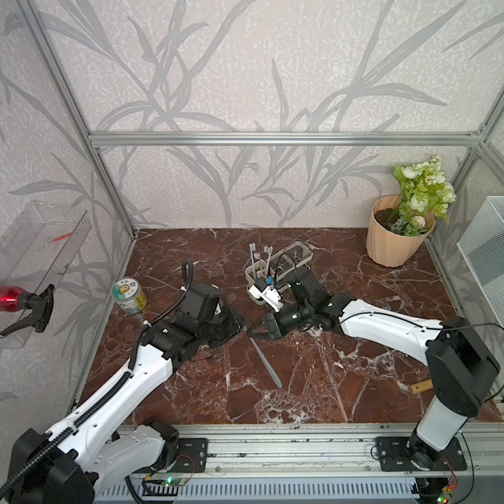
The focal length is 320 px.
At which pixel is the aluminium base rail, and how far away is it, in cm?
(235, 451), 76.7 cm
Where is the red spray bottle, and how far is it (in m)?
(1, 297), 0.556 m
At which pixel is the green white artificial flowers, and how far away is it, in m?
(426, 194), 0.933 m
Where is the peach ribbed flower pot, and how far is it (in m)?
(388, 247), 1.029 m
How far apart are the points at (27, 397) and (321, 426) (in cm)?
72.3
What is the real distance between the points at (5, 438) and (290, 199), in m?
1.018
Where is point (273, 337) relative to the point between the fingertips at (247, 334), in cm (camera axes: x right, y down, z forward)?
6.5, -0.8, -7.1
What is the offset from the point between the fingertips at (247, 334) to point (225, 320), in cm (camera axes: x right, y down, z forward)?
-4.2, -5.1, -8.5
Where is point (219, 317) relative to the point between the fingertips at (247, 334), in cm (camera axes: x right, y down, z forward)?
-5.4, -5.8, -9.3
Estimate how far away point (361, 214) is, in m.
1.215
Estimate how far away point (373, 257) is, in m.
1.121
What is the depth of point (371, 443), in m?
0.782
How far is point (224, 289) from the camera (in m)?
1.059
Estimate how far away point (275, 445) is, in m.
0.773
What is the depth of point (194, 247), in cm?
118.2
